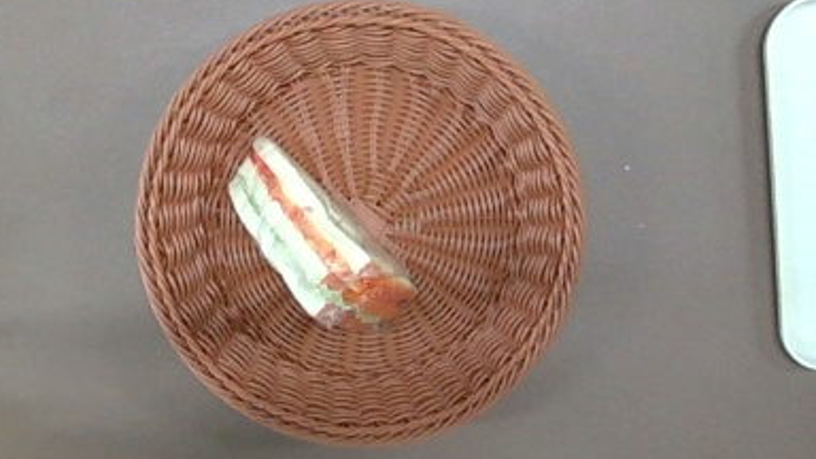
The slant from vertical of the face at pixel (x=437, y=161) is 88 degrees.
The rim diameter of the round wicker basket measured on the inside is 10.7in.
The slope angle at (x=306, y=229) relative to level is 49 degrees.
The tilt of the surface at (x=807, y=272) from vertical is 90 degrees.
